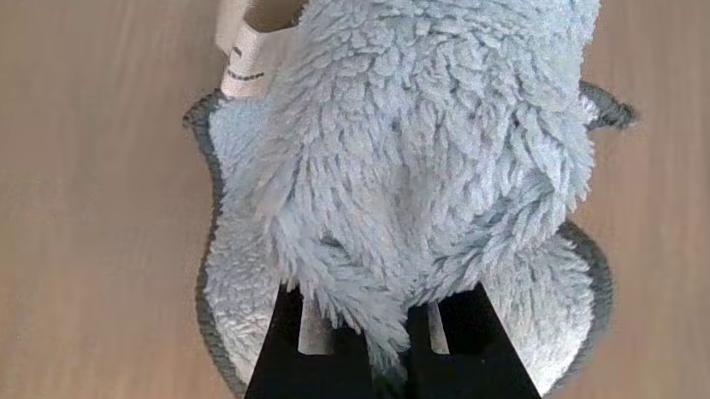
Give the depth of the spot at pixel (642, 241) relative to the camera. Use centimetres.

23.0

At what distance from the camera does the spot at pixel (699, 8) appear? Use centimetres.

23.7

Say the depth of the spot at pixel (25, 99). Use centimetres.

22.0

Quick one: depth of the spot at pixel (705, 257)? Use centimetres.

23.1

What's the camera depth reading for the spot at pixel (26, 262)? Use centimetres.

21.7

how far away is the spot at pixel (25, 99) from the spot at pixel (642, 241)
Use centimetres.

25.8

